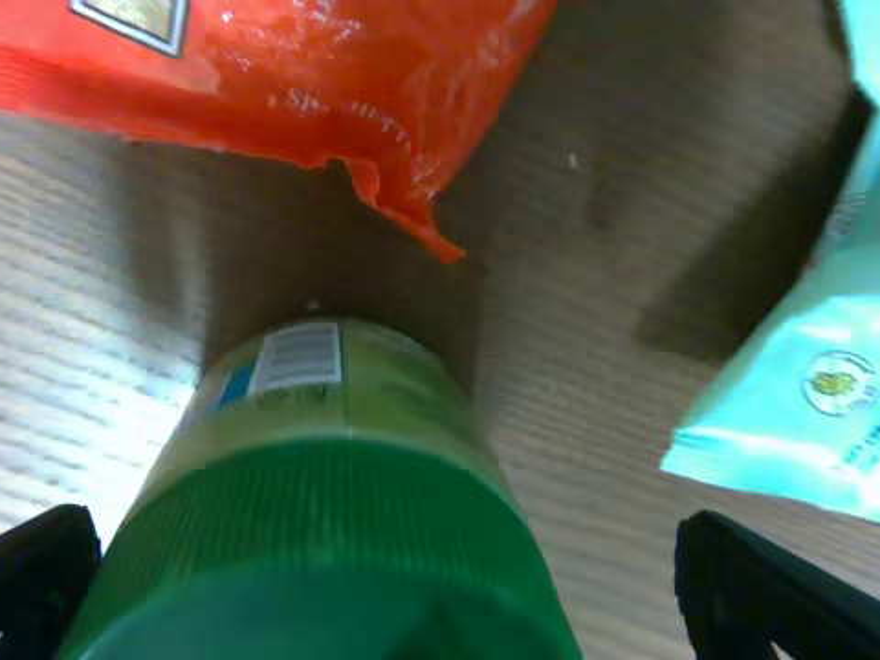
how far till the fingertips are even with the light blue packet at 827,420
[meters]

Roughly 0.028 meters ahead of the tips.

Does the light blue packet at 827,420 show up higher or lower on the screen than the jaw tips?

The light blue packet at 827,420 is higher in the image.

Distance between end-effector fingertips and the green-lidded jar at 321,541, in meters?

I'd put it at 0.037 meters.

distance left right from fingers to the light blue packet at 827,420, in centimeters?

9.0 centimeters right, approximately.

